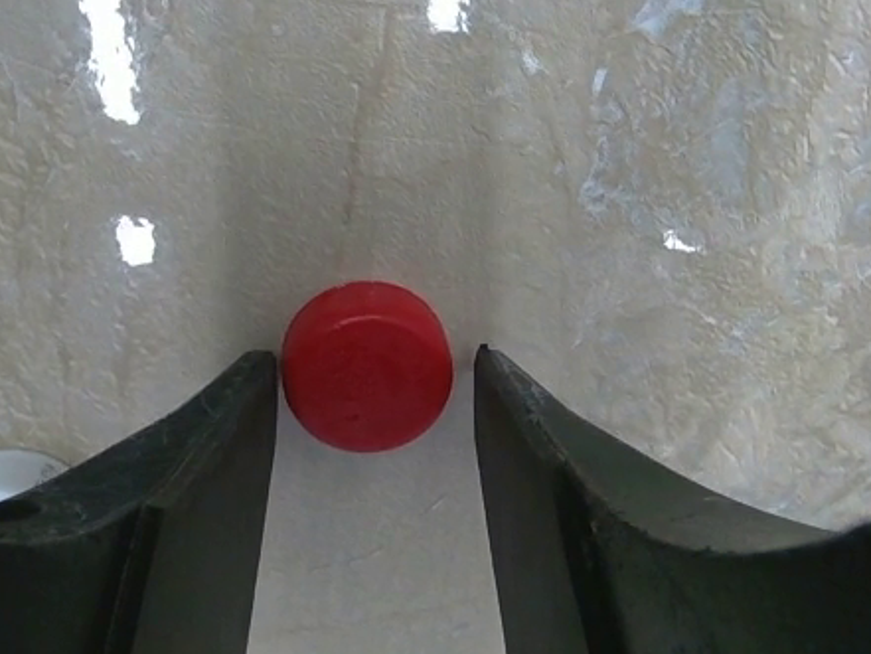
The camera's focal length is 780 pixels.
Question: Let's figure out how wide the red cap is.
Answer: Just about 30 mm.

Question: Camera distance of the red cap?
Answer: I'd say 139 mm.

